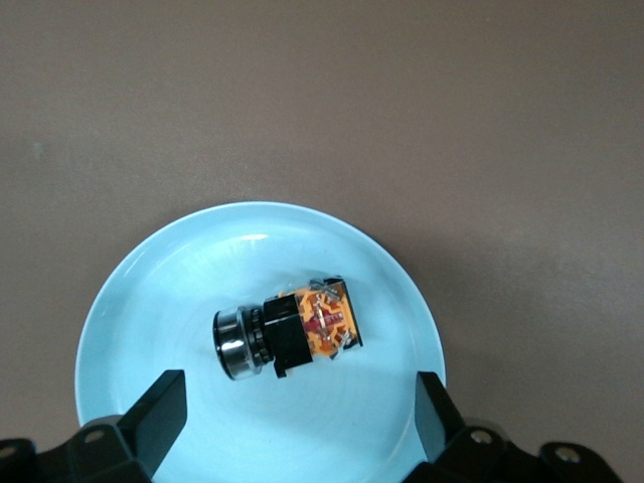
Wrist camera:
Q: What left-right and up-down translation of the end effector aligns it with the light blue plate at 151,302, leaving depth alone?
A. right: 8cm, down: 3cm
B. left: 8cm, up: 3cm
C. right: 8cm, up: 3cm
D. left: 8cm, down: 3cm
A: B. left: 8cm, up: 3cm
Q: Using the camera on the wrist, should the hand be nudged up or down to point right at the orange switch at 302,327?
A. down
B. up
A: B. up
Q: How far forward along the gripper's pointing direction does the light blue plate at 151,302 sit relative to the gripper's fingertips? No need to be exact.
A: 4cm
